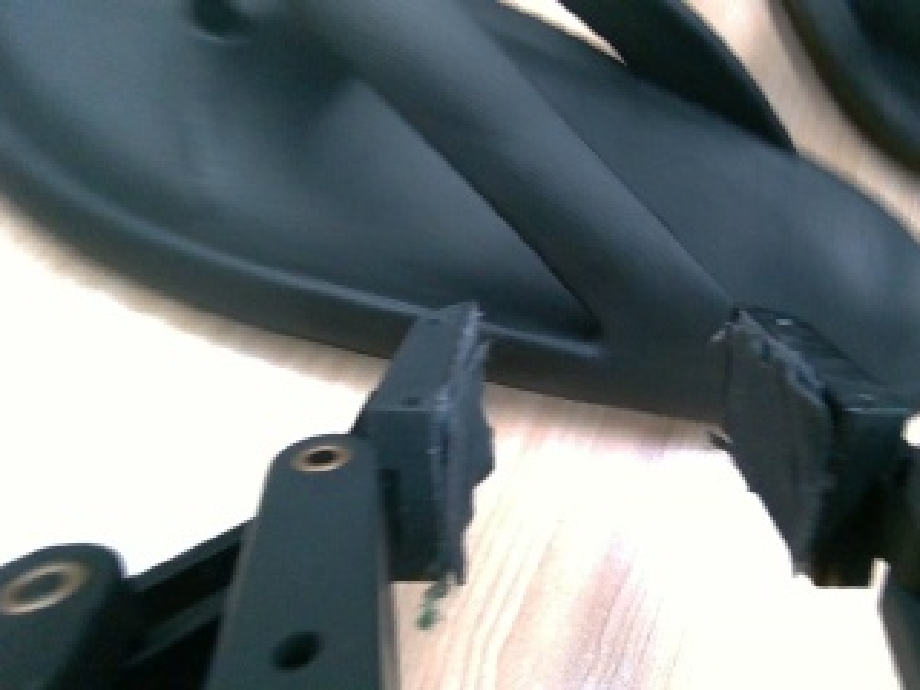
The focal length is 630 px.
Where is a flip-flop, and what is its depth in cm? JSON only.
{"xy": [352, 165], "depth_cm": 14.9}
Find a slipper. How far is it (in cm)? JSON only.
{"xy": [912, 64], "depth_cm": 26.2}
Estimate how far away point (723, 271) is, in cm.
17.8
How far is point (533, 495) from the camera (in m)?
0.157
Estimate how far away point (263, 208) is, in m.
0.140
